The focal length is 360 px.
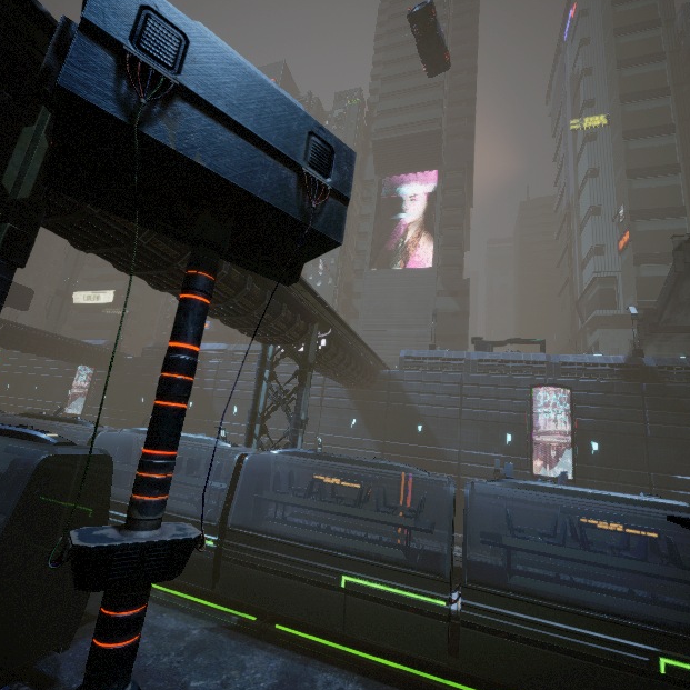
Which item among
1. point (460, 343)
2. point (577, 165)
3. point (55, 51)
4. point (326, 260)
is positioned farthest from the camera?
point (577, 165)

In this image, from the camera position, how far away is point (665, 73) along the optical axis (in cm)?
4742

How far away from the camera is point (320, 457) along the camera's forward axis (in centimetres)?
1384

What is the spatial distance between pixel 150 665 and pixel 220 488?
5465 mm

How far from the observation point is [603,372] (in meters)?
26.1

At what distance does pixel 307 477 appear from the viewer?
30.8 meters

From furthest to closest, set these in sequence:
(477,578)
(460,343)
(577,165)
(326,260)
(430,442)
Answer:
(577,165)
(326,260)
(460,343)
(430,442)
(477,578)

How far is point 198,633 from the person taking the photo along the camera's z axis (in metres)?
12.0

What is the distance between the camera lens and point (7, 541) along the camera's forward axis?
7869mm

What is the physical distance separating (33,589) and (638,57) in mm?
77254

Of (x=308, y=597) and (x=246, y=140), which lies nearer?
(x=246, y=140)

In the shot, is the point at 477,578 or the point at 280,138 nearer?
the point at 280,138

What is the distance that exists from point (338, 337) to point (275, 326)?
5995mm

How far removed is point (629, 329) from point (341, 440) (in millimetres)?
38176

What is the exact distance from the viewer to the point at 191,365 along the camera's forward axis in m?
3.15

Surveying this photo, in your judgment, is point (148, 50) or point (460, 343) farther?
point (460, 343)

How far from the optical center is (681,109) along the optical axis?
158 feet

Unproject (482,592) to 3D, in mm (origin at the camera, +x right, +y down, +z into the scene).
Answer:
(3965, 7138, 10157)

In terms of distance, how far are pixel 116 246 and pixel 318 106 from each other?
64.1m

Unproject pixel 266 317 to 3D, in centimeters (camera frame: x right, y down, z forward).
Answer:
(-328, -115, 1482)

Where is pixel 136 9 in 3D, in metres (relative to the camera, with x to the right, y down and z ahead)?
(-1.63, -2.62, 2.81)

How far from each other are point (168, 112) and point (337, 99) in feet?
225

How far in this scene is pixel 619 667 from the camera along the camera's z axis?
884cm
